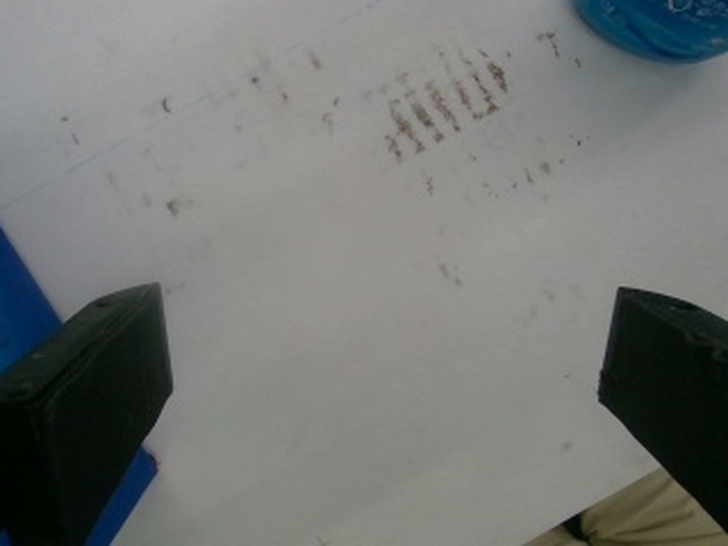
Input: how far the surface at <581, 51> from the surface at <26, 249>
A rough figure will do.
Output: 305 mm
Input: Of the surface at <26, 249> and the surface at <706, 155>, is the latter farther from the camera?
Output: yes
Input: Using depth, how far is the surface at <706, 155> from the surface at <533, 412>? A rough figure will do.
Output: 170 mm
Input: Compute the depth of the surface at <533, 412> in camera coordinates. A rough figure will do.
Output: 280 mm
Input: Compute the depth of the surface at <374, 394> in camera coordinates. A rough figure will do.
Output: 268 mm
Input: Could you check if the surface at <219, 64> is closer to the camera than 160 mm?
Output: no
